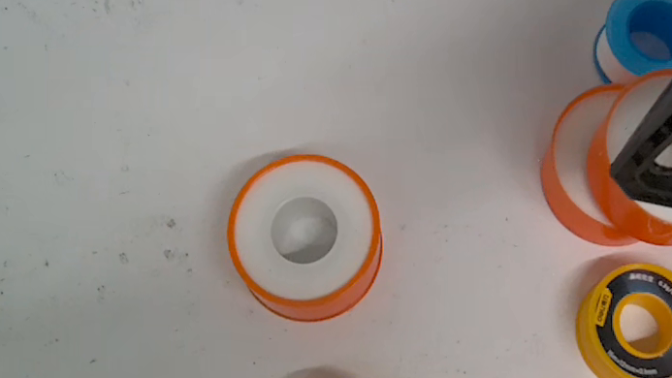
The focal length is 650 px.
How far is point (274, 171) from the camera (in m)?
0.305
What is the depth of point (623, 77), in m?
0.335
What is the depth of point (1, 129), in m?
0.335
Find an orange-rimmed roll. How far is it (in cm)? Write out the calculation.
Pixel: (304, 215)
Edge pixels: (287, 157), (323, 319)
Size in pixels = sqrt((323 - 287)^2 + (319 - 157)^2) = 166 px
Physical size ≈ 7.3 cm
Depth = focal length * physical size / size in pixels = 650 * 7.3 / 166 = 28.6 cm
